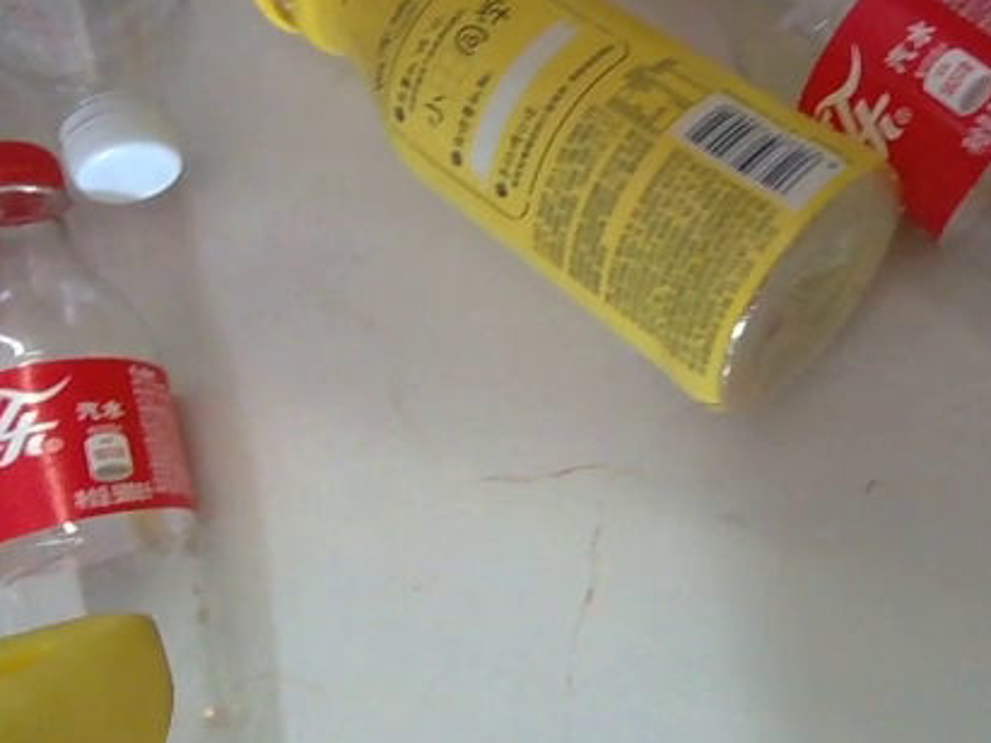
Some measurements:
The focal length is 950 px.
Alignment check: must the white cap near 124,148 move left or right in the picture to be in line with the fixed gripper?
right

To bring the white cap near 124,148 to the yellow bottle, is the motion to the right or to the left in the image?
right

If the gripper moves 6.1 cm forward, will its fingertips undershoot the yellow bottle? True or false?
true

